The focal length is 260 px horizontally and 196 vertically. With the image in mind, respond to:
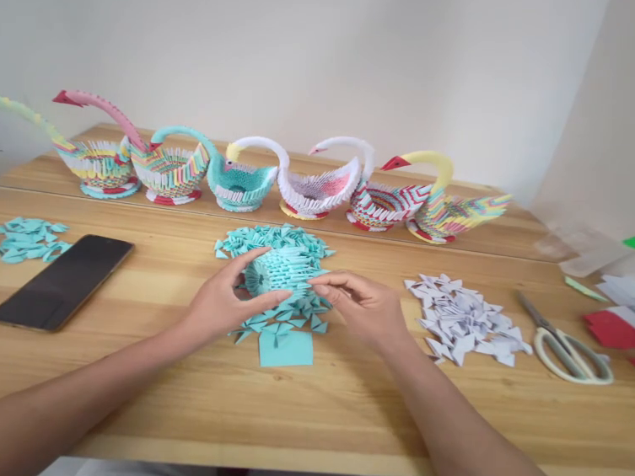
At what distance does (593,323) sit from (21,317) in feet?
2.827

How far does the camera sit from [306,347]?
0.330m

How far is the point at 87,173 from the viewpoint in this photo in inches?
14.37

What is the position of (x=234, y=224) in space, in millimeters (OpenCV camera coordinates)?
(-150, -32, 453)

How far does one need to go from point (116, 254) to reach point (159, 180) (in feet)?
0.559

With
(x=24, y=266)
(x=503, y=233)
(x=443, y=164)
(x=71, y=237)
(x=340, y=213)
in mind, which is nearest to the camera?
(x=24, y=266)

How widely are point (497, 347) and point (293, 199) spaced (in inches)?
15.84

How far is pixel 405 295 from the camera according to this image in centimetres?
45.4

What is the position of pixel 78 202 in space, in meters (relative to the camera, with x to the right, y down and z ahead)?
(-0.418, -0.082, 0.396)

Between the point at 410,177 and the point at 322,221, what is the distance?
0.289 m

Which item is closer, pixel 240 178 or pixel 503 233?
pixel 240 178

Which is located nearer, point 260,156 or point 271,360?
point 271,360

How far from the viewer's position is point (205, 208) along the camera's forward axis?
18.62 inches

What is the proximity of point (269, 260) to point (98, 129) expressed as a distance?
0.689m

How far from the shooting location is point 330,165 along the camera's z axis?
69.4 centimetres

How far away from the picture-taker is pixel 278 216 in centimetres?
50.5

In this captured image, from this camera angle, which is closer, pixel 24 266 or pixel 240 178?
pixel 24 266

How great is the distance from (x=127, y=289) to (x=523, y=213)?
37.97 inches

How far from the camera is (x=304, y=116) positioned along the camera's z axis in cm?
69.8

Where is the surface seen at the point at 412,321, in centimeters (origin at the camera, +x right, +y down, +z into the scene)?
(13.1, 15.7, 41.8)

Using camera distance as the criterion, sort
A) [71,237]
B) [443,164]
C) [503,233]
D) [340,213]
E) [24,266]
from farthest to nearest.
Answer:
[503,233] → [340,213] → [443,164] → [71,237] → [24,266]

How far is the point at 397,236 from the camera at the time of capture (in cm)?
57.8

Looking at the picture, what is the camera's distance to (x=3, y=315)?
0.292 meters
